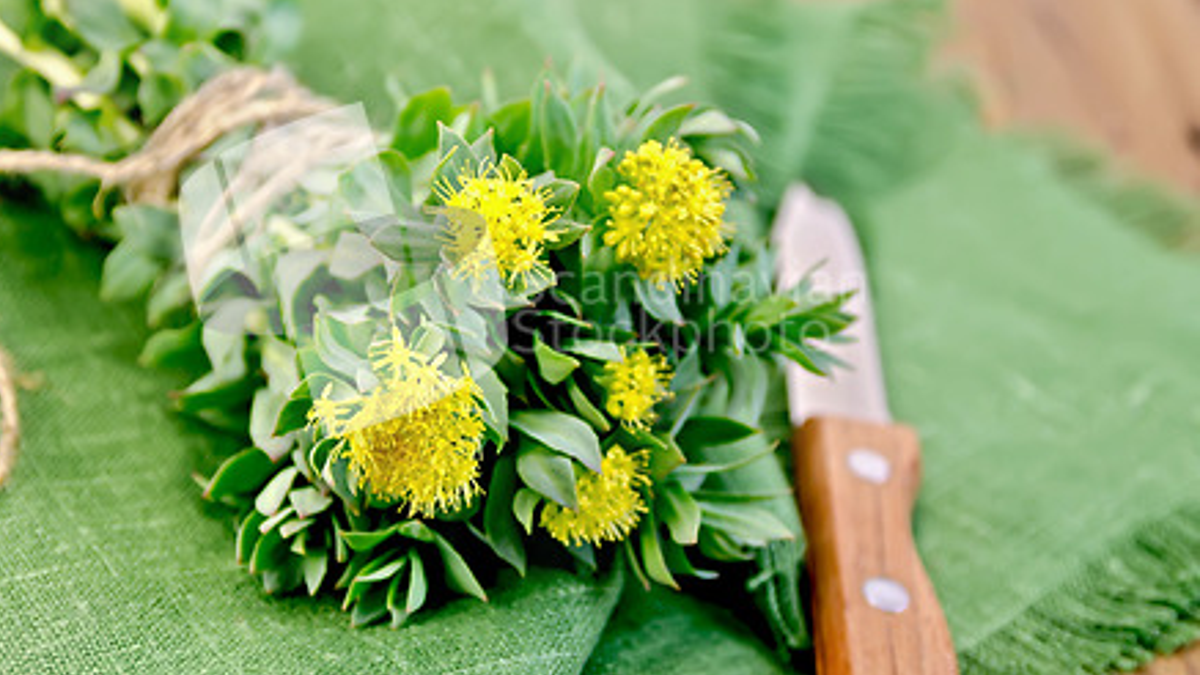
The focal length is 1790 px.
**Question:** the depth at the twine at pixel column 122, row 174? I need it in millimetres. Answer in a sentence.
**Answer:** Relative to the camera, the twine at pixel column 122, row 174 sits at a depth of 372 millimetres.

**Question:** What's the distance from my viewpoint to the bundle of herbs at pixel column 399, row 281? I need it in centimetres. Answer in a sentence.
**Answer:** The bundle of herbs at pixel column 399, row 281 appears at a camera distance of 32.7 centimetres.

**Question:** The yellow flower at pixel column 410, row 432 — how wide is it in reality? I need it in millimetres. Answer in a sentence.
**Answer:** The yellow flower at pixel column 410, row 432 is approximately 31 millimetres in width.

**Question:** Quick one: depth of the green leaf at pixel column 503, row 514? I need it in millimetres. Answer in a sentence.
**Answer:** The range from the camera to the green leaf at pixel column 503, row 514 is 338 millimetres.

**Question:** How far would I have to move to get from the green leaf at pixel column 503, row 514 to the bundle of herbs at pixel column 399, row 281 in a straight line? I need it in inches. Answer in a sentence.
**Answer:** Between the green leaf at pixel column 503, row 514 and the bundle of herbs at pixel column 399, row 281, the distance is 1.9 inches.

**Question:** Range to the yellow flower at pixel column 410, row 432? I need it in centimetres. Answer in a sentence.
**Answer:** The yellow flower at pixel column 410, row 432 sits 31.1 centimetres from the camera.

